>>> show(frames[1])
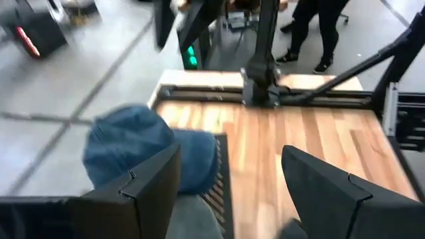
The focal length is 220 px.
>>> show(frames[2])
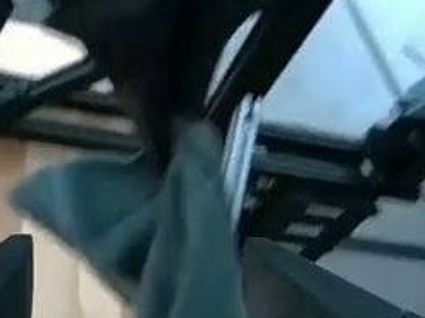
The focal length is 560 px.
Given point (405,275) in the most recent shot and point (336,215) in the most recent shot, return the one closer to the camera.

Point (336,215) in the most recent shot

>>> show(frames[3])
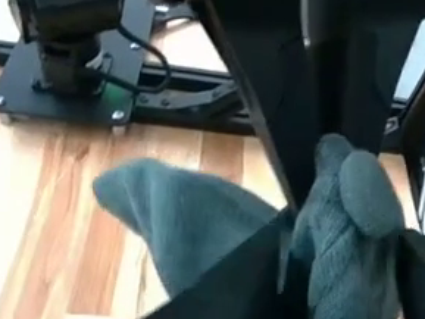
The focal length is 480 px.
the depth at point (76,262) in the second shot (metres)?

0.48 m

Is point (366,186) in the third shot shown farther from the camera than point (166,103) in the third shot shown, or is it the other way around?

Point (166,103) in the third shot shown

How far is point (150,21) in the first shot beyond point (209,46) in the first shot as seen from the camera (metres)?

1.32 m

